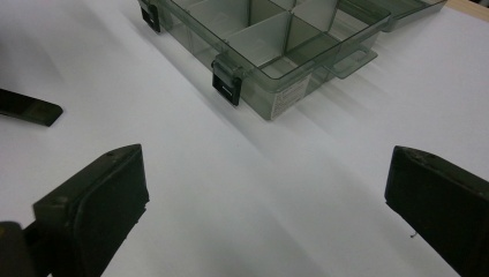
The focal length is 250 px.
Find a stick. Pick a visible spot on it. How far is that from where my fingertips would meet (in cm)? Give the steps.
Where the fingertips would meet: at (263, 152), depth ≈ 11.2 cm
Stick: at (25, 107), depth ≈ 17.2 cm
Ahead = object depth − fingertip depth = 17.2 − 11.2 = 6.0 cm
Right of the fingertips ≈ -15.9 cm
Down from the fingertips ≈ -2.7 cm
Straight-line distance = √(ahead² + right² + down²) = √(6.0² + (-15.9)² + (-2.7)²) = 17.2 cm
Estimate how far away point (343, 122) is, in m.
0.184
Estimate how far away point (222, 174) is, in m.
0.157
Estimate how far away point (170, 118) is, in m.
0.181
